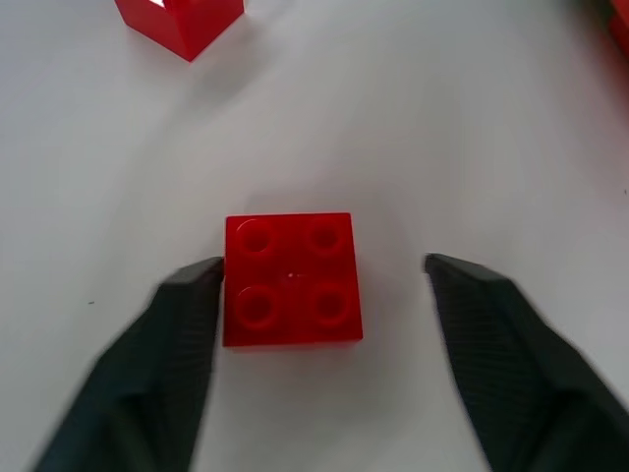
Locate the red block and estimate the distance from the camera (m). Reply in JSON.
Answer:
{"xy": [289, 279], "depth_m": 0.090}

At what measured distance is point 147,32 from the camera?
13.6 centimetres

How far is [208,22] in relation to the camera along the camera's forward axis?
0.132 meters

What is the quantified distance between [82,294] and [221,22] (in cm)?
10.2

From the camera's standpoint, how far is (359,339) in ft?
0.283

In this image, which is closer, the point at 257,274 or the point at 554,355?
the point at 554,355

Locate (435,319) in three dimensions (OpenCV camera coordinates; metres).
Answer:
(0.032, 0.022, 0.099)

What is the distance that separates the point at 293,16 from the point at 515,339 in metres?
0.135

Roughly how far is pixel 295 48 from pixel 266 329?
0.341ft

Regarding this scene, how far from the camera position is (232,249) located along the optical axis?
3.60 inches

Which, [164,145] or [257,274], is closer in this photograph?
[257,274]

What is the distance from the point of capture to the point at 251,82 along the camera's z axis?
0.134 meters

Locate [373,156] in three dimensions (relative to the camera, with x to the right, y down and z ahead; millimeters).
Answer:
(21, -25, 125)

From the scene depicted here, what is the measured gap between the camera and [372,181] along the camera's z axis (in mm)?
121

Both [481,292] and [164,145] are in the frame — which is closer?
[481,292]

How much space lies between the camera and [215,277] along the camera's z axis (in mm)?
89

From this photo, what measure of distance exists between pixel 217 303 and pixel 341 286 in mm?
29

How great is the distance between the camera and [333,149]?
126 millimetres
